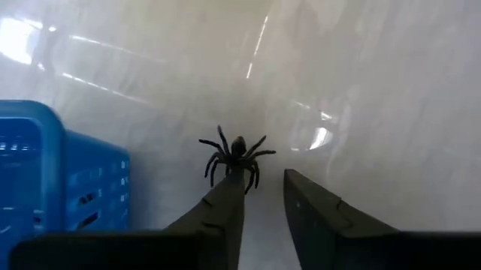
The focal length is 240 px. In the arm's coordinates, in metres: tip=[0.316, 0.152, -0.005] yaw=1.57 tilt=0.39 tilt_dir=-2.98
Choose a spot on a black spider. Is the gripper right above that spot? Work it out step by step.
Black spider: pixel (234, 153)
Where the gripper would land: (265, 179)
Offset right in the picture ≈ -0.013 m
Offset up in the picture ≈ 0.012 m
Picture right, in the arm's axes = (cos(yaw), sin(yaw)) = (cos(1.57), sin(1.57)) = (0.001, 1.000)
Picture up, in the arm's axes = (-sin(yaw), cos(yaw)) = (-1.000, 0.001)
Move = offset right * picture right + offset up * picture up = -0.013 * (0.001, 1.000) + 0.012 * (-1.000, 0.001) = (-0.012, -0.013) m
Target = tip + move = (0.316, 0.152) + (-0.012, -0.013) = (0.304, 0.139) m
Distance to move = sqrt((-0.012)^2 + (-0.013)^2) = 0.018 m
Lined up (within 0.02 m)? 0.018 < 0.02, so yes
